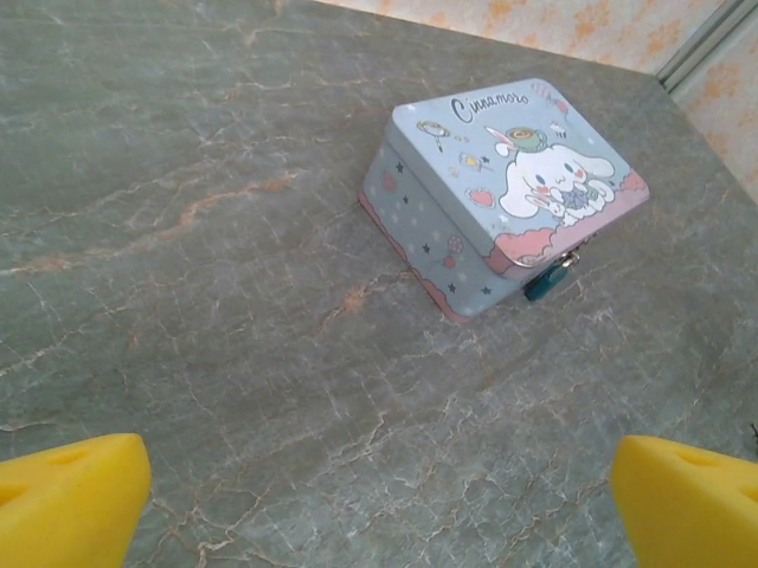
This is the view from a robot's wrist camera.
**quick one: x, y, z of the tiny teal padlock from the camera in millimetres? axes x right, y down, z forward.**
(118, 4, 337)

